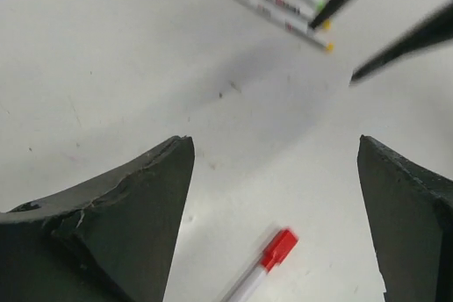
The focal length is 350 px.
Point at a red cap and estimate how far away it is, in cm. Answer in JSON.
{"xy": [285, 240], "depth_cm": 25.3}
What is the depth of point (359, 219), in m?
0.30
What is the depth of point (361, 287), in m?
0.28
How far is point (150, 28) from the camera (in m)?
0.28
